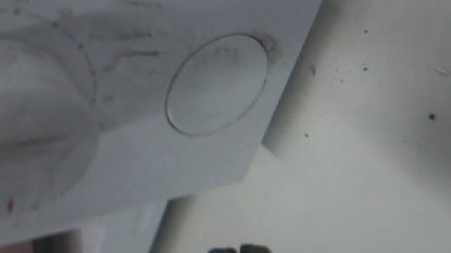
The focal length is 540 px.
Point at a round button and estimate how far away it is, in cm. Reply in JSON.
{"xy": [216, 86], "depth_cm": 15.7}
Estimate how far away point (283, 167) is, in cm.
20.8
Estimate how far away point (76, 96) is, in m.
0.114
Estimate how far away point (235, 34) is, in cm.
14.9
